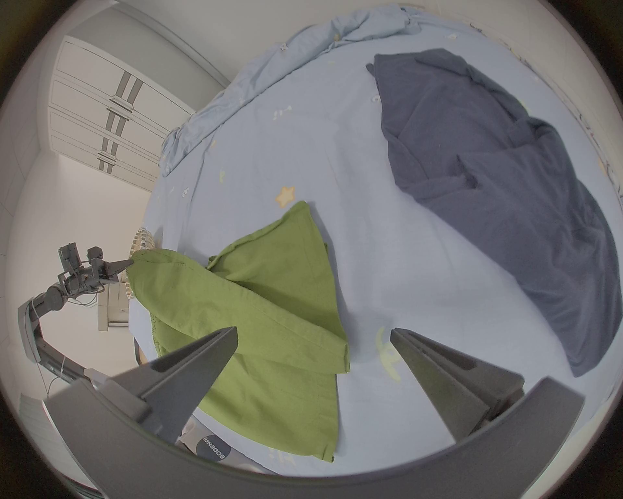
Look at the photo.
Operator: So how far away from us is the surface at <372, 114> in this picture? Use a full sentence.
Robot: The surface at <372, 114> is at a depth of 20.3 cm.
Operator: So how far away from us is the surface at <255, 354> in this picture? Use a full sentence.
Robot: The surface at <255, 354> is at a depth of 17.0 cm.
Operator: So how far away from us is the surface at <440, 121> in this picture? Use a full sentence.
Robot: The surface at <440, 121> is at a depth of 14.2 cm.
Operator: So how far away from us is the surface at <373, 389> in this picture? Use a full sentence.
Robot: The surface at <373, 389> is at a depth of 12.9 cm.
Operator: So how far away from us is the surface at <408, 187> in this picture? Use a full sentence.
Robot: The surface at <408, 187> is at a depth of 14.8 cm.
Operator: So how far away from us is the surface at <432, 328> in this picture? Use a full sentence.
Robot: The surface at <432, 328> is at a depth of 12.2 cm.
